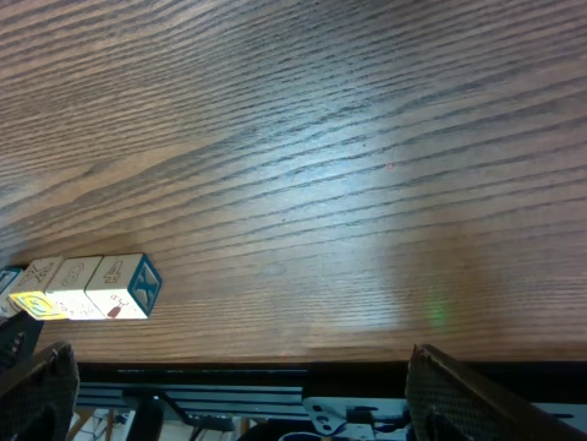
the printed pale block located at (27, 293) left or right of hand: left
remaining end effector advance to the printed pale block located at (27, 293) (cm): 13.8
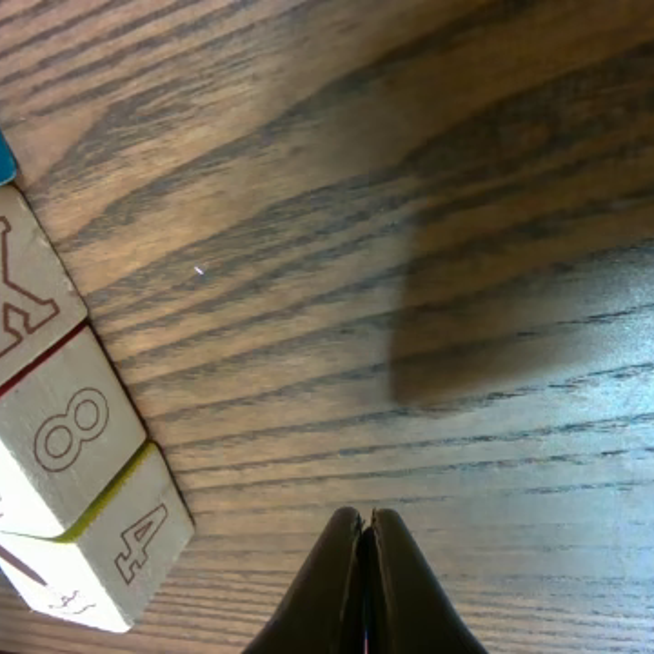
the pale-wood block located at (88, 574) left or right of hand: left
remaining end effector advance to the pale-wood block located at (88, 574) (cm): 1.6
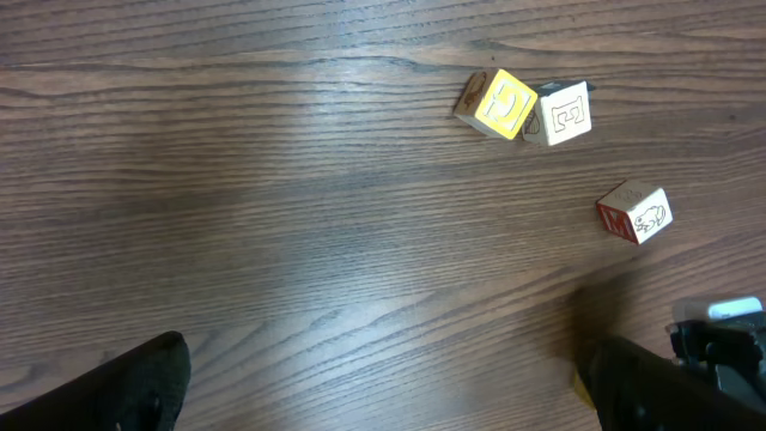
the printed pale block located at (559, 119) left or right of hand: right
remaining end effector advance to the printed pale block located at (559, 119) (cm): 15.9
